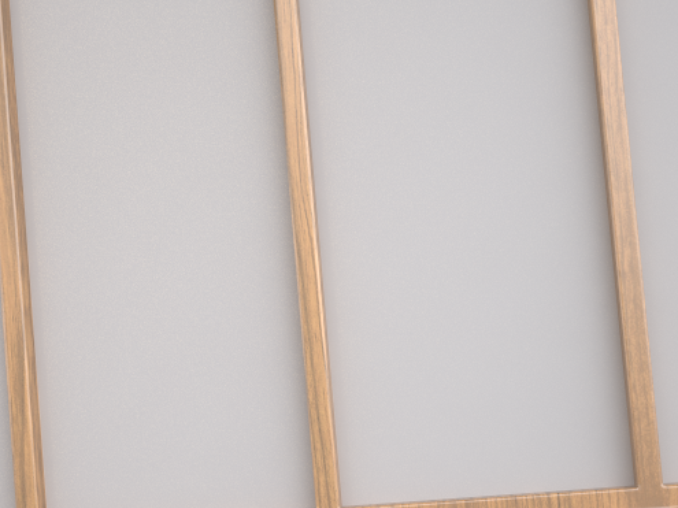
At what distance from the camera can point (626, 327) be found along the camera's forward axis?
50 centimetres

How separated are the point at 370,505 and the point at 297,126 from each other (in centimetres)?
17

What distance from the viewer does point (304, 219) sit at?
524 mm

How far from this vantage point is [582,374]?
3.68 meters

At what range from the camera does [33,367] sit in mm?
537

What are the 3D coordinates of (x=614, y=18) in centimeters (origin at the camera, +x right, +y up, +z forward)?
(11, 10, 52)

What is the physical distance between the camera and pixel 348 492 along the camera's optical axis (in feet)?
12.4

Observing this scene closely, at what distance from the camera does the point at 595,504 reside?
50cm

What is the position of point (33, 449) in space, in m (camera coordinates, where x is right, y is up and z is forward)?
(-0.13, -0.09, 0.53)

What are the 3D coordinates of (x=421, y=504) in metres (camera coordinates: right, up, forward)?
(0.03, -0.10, 0.50)

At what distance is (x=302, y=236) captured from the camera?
0.52 metres

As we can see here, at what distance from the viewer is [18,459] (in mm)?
525

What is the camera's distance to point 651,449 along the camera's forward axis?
498mm
